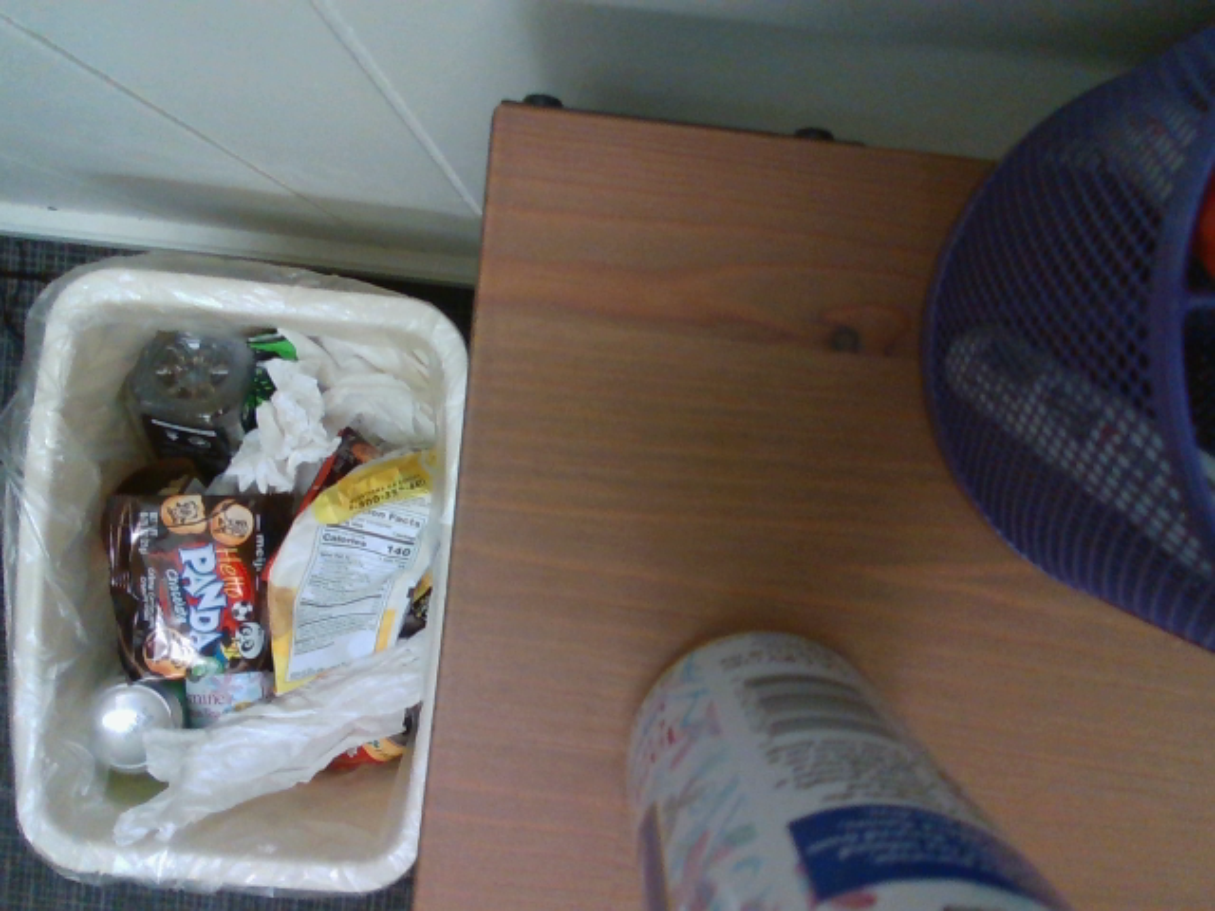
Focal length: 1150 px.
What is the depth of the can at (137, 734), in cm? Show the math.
True size: about 4.9 cm
Edge pixels: (137, 682), (137, 771)
Size in the image = 771 - 682 = 89 px
Depth = focal length * true size / size in the image = 1150 * 4.9 / 89 = 63.3 cm
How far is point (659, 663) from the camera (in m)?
0.240
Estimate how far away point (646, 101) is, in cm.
33.9
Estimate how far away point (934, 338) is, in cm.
22.6
